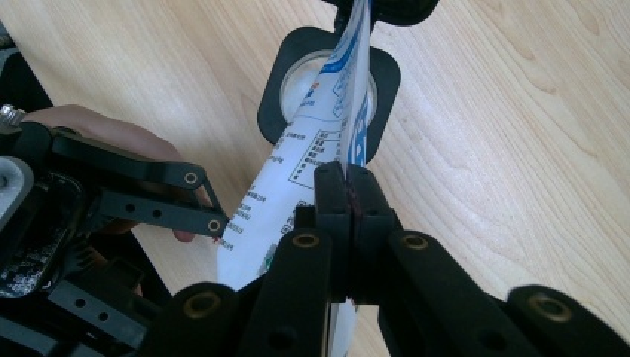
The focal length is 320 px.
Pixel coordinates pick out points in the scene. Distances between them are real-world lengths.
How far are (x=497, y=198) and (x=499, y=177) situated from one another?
0.018 m

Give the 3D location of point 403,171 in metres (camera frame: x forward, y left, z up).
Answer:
(0.268, -0.074, 0.005)

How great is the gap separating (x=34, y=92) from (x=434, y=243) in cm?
38.6

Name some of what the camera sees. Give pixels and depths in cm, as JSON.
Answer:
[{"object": "black-rimmed cup", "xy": [297, 63], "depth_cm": 18.7}, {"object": "white printed pouch", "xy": [297, 174], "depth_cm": 13.2}]

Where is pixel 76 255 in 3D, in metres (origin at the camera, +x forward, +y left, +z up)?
(0.134, 0.099, -0.032)

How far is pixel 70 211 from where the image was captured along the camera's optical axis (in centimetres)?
12.1

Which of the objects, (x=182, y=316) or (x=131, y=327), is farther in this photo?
(x=131, y=327)

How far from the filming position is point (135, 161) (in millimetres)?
129

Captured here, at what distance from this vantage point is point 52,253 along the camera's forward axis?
119 millimetres

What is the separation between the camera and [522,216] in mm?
268

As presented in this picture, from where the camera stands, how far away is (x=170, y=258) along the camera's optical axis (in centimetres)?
26.9

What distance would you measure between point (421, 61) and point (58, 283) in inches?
10.79

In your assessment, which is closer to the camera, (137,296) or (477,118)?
(137,296)

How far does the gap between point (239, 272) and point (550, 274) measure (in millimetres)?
270

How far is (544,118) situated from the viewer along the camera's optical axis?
26.8 centimetres

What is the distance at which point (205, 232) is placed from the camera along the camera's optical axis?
138mm

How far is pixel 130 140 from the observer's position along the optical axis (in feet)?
0.571

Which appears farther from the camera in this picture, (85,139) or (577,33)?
(577,33)
